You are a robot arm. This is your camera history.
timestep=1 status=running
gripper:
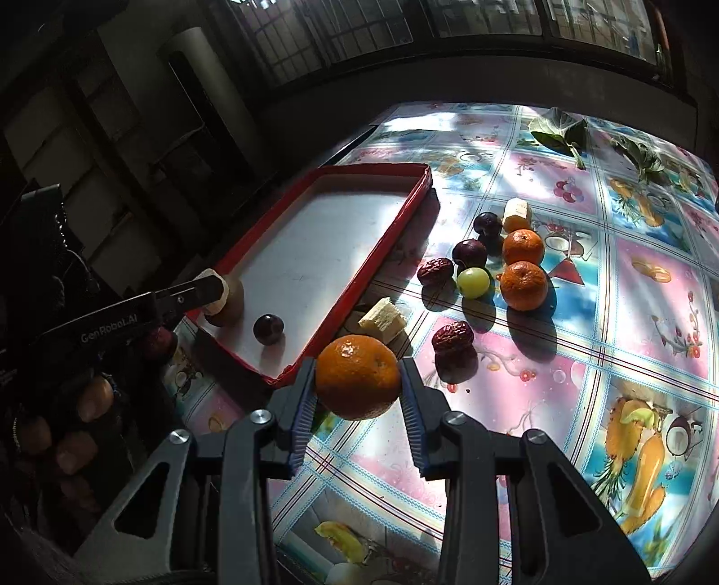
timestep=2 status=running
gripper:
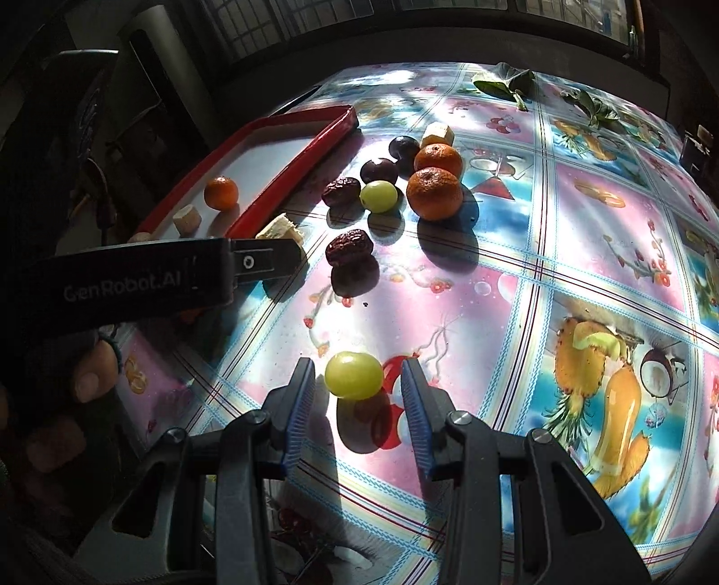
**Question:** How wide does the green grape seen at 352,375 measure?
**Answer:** 2.6 centimeters

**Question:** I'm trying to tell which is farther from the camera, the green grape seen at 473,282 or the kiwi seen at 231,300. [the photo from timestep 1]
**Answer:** the kiwi

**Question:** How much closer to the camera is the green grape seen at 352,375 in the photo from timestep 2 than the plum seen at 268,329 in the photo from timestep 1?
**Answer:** 11.4 centimeters

